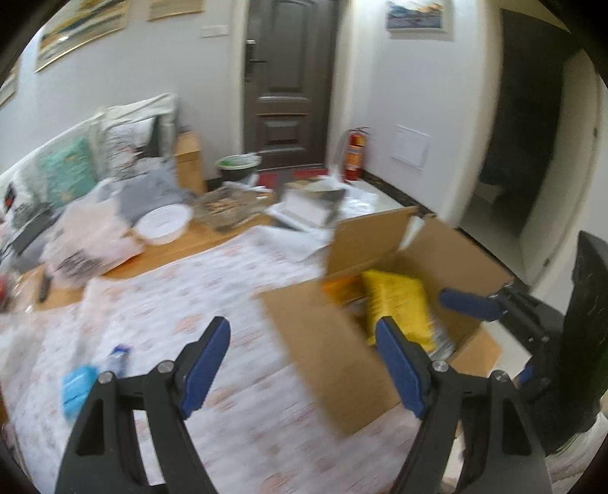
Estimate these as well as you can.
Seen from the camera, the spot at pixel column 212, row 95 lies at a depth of 49.5 inches.
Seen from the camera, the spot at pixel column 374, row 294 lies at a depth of 10.1 inches.
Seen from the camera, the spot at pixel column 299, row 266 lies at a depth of 17.3 inches.
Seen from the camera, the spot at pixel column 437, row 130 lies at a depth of 48.5 inches.
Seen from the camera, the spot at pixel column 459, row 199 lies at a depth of 52.9 inches.
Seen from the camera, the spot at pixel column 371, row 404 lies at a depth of 5.8 inches.
